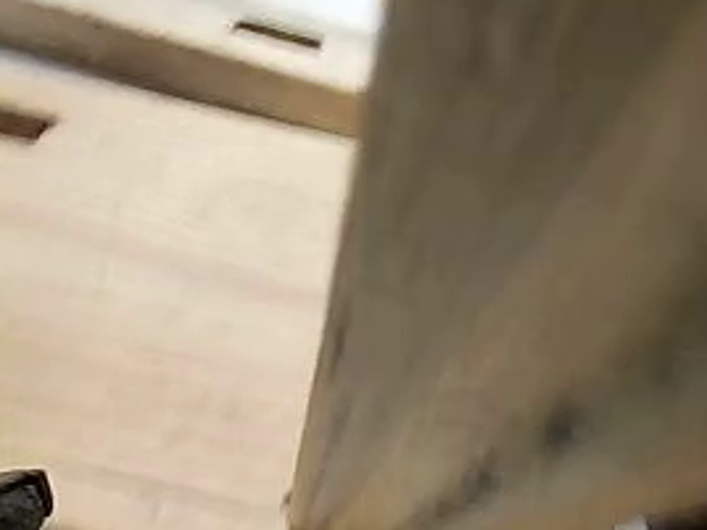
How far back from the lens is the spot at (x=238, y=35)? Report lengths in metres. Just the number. 0.253
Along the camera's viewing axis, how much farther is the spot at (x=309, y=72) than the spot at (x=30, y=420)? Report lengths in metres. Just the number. 0.089
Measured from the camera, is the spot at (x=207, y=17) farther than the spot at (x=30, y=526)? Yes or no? yes
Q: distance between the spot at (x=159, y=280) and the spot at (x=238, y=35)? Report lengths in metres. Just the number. 0.098
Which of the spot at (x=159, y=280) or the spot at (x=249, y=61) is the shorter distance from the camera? spot at (x=159, y=280)
